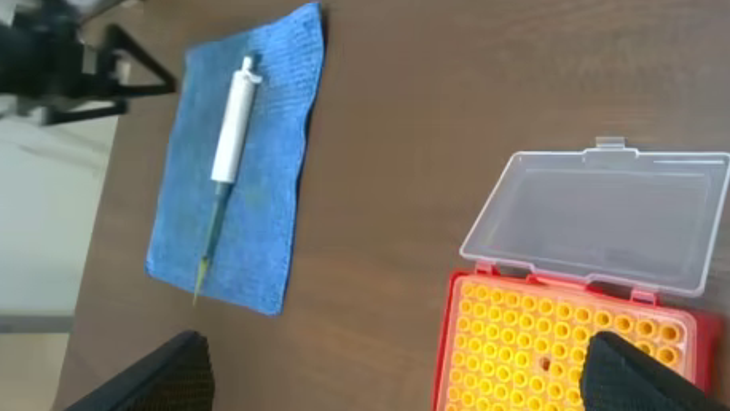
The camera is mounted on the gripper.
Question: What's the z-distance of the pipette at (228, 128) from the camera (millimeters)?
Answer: 565 mm

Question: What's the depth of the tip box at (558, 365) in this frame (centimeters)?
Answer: 24.0 cm

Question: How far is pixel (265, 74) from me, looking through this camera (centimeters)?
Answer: 56.7 cm

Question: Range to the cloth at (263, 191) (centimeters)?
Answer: 53.3 cm

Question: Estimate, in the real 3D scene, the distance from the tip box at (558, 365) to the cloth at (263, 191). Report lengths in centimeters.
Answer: 36.0 cm

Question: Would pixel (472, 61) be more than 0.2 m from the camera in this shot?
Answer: yes

